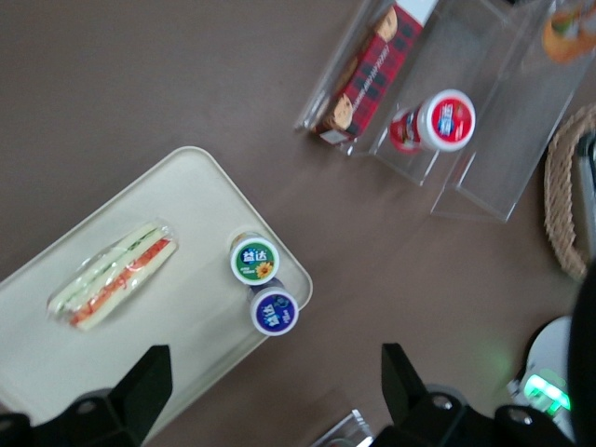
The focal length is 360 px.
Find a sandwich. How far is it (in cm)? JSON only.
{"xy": [112, 277], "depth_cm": 39.5}
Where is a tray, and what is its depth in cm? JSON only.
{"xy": [186, 205], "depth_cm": 46.0}
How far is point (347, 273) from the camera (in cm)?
51.7
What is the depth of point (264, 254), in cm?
40.3
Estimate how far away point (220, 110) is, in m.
0.459
